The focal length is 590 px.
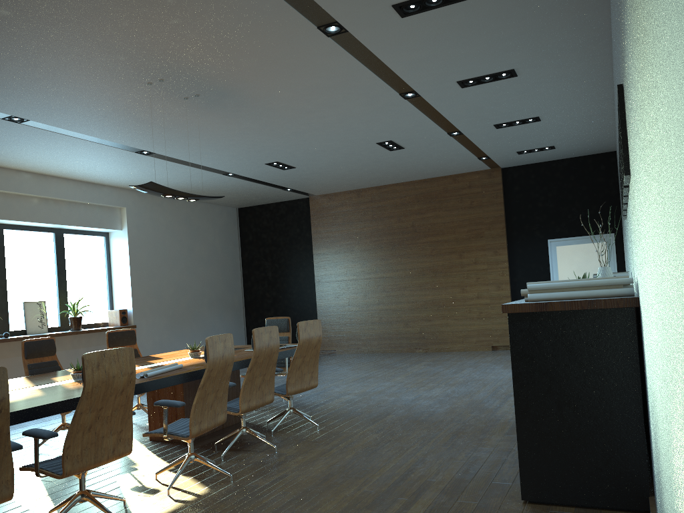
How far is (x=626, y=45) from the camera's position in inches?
91.7

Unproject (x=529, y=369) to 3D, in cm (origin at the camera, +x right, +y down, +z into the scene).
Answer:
(114, 52, 361)

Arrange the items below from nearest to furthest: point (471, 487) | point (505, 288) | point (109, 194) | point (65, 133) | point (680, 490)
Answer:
point (680, 490) < point (471, 487) < point (65, 133) < point (109, 194) < point (505, 288)

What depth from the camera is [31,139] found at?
25.9 ft

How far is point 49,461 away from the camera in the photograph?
3.81 meters

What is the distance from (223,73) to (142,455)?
12.6 ft

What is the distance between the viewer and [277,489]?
4250mm

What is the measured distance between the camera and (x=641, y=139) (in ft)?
5.66

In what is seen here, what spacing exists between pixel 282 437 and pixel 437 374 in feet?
13.4

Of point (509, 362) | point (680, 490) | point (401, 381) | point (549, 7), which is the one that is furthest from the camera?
point (509, 362)

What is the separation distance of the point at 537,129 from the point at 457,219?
342cm

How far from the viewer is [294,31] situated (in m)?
5.24

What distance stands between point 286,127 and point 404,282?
5646 mm

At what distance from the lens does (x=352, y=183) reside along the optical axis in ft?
41.4

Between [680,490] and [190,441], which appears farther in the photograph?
[190,441]

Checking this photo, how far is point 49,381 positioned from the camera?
5034 millimetres

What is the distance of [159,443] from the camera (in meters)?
5.95

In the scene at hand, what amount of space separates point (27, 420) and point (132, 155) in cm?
626

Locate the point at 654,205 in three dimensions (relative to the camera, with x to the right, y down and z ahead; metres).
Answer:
(0.73, -0.18, 1.38)

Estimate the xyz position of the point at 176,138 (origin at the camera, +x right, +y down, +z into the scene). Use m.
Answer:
(-2.32, -2.04, 8.32)

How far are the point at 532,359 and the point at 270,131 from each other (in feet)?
19.0

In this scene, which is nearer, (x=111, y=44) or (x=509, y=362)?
(x=111, y=44)

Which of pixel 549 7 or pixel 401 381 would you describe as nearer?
pixel 549 7
